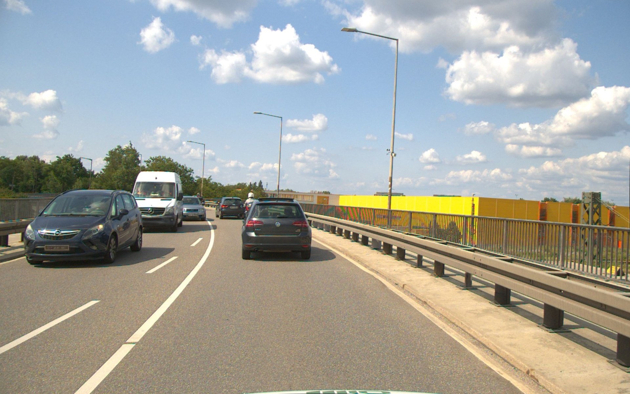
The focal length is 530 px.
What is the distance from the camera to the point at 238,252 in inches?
578

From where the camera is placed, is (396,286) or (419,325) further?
(396,286)

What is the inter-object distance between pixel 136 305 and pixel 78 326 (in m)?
1.19

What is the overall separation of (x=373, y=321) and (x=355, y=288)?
2.42 metres

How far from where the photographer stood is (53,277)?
32.5ft

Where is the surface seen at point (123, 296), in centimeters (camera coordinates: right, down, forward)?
(-300, 150, 809)

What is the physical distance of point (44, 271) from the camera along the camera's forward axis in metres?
10.7

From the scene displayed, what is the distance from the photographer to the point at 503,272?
663 cm

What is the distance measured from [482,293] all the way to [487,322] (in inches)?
70.7

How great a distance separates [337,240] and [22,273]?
1000 cm

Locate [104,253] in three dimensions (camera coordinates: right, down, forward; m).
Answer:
(-4.82, 1.27, 11.83)

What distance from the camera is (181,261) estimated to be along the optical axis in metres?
12.4

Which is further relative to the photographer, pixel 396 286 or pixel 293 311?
pixel 396 286

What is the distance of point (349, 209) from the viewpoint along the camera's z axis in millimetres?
29796

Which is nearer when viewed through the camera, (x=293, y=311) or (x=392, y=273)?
(x=293, y=311)

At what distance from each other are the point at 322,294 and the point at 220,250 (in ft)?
24.2

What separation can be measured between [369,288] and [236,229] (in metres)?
16.3

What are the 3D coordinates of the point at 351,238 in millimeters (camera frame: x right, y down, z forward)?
(1095, 1495, 18440)

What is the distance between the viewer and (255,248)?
39.9 ft

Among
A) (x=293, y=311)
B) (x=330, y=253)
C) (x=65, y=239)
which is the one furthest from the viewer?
(x=330, y=253)

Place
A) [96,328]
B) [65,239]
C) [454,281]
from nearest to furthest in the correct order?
[96,328] → [454,281] → [65,239]

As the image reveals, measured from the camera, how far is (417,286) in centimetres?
869

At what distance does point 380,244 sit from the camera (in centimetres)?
1502
